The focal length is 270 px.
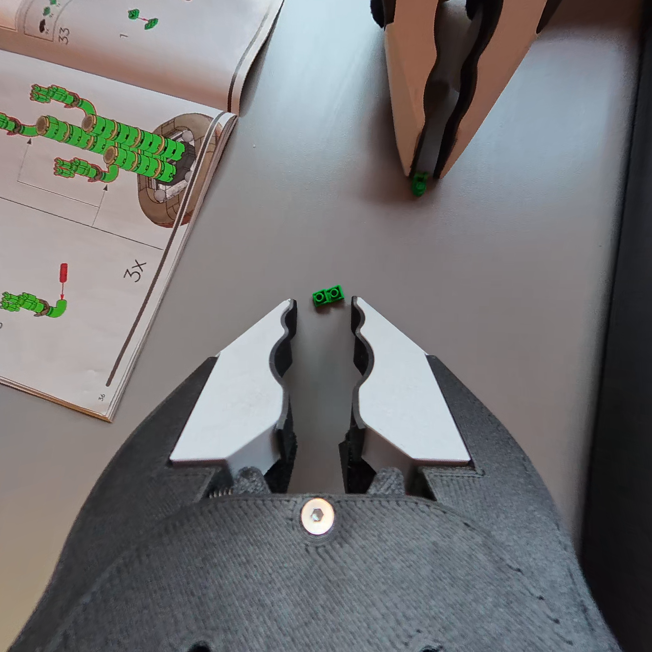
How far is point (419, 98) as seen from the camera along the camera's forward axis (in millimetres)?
136

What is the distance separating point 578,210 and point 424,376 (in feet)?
0.534

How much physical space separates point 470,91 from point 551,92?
8.8cm

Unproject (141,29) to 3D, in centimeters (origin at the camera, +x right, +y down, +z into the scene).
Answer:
(-12.0, -19.3, 17.8)

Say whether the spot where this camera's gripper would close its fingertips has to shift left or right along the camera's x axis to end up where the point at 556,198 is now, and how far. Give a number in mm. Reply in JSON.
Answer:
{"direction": "right", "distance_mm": 137}

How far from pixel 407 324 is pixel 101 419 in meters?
0.176

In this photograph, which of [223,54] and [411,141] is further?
[223,54]

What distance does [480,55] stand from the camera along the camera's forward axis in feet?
0.413

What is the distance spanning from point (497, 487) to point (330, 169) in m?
0.174

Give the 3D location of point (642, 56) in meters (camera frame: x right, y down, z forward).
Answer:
(0.200, -0.170, 0.173)

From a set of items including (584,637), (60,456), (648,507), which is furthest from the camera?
(60,456)

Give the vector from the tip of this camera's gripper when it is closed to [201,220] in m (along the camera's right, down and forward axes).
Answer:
(-0.075, -0.049, 0.012)

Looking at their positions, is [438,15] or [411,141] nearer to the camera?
[411,141]

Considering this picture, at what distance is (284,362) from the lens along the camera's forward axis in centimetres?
10.8

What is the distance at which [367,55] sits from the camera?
17.9 centimetres

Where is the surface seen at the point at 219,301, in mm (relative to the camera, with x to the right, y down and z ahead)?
(-61, -14, 157)

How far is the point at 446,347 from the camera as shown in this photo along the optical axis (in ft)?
0.496

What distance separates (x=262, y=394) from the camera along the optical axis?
0.263ft

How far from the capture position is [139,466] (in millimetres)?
62

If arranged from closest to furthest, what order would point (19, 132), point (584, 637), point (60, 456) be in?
point (584, 637) → point (60, 456) → point (19, 132)

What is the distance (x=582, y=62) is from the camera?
0.572ft

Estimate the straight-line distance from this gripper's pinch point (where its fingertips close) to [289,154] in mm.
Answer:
97

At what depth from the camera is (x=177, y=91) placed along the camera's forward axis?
17.5cm

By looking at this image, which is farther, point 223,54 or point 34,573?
point 223,54

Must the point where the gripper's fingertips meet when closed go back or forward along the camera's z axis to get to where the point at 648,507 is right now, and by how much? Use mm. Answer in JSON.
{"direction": "back", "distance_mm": 33}

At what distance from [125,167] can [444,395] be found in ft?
0.695

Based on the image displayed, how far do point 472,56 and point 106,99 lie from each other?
8.29 inches
